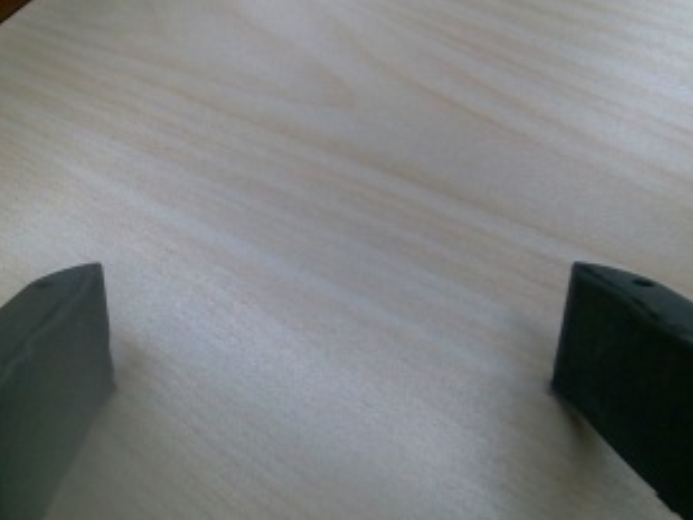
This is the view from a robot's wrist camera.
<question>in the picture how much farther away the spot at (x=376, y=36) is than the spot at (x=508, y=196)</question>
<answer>21 millimetres</answer>
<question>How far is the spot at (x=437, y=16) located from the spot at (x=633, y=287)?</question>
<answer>100 millimetres</answer>
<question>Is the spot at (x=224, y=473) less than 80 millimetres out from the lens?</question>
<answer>nope</answer>
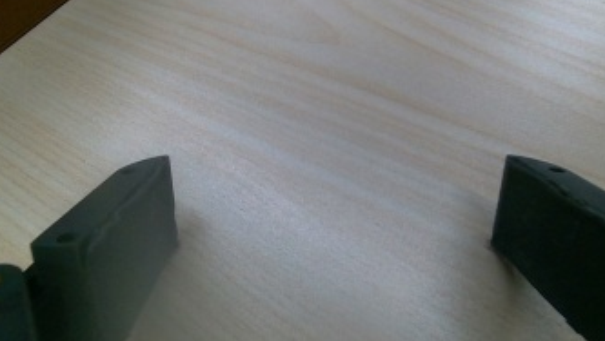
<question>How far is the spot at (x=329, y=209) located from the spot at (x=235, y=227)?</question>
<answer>26 millimetres</answer>
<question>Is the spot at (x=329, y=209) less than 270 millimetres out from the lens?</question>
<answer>yep</answer>
